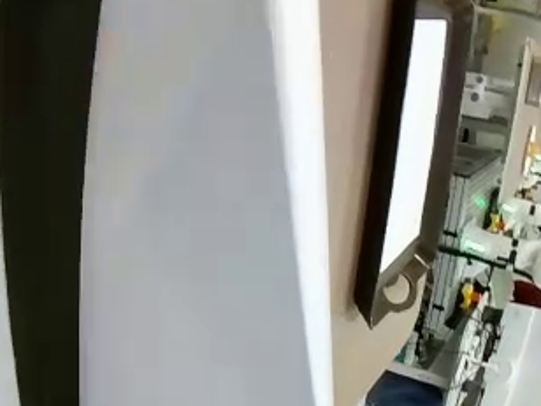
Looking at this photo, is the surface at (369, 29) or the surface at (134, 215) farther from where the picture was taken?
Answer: The more distant is the surface at (369, 29).
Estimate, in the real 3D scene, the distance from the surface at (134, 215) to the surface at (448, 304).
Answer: They're about 88.9 inches apart.
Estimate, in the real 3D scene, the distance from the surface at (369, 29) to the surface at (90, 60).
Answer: About 14.9 inches apart.
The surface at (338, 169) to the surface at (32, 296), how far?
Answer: 14.1 inches
